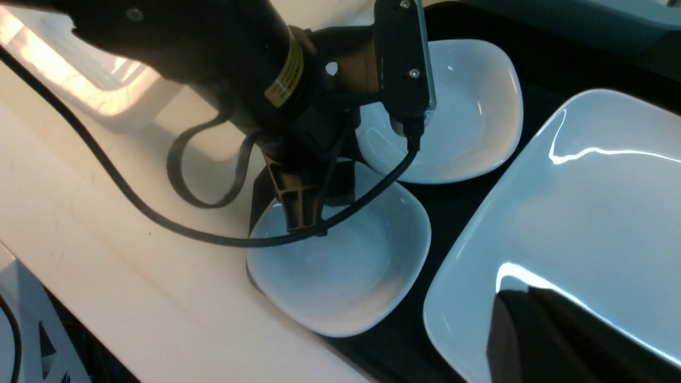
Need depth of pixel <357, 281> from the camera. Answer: ~37 centimeters
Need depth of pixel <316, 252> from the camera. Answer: ~38 centimeters
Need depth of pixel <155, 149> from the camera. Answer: ~47 centimeters
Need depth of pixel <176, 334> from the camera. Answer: ~39 centimeters
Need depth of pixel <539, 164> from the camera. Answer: ~36 centimeters
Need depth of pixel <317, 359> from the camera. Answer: ~36 centimeters
